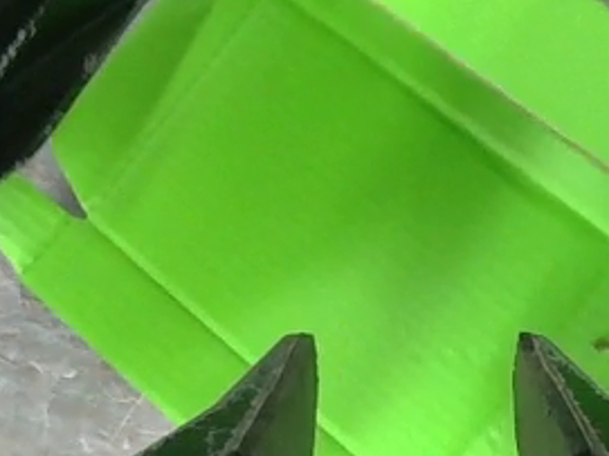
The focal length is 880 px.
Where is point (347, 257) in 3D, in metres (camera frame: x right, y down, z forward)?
(0.011, 0.007, 0.225)

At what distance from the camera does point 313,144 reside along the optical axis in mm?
231

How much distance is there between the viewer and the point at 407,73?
0.726 ft

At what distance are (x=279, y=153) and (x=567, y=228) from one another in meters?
0.077

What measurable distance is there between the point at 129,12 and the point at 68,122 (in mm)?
63

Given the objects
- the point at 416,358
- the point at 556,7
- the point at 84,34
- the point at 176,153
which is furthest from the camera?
the point at 176,153

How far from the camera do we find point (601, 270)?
0.666 ft

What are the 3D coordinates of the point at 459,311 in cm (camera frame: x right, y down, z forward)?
(3.9, 2.1, 21.4)

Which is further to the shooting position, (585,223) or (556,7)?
(585,223)

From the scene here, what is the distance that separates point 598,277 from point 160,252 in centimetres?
11.4

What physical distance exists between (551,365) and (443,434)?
0.095 metres

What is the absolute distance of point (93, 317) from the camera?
23.9 cm

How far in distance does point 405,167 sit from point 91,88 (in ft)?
0.304

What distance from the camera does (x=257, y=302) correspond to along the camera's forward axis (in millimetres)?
231

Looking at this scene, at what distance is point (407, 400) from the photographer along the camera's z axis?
216 mm

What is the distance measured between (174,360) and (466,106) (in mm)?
99

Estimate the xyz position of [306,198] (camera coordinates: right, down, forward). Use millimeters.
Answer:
(1, -8, 230)

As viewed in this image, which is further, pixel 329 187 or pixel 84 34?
pixel 329 187

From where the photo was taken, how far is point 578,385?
0.371ft

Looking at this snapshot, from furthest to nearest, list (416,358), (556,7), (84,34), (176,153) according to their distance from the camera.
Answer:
(176,153) > (416,358) > (84,34) > (556,7)

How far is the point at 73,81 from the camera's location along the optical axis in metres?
0.197

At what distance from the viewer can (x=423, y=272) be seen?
21.8 centimetres

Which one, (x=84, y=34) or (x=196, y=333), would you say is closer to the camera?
(x=84, y=34)
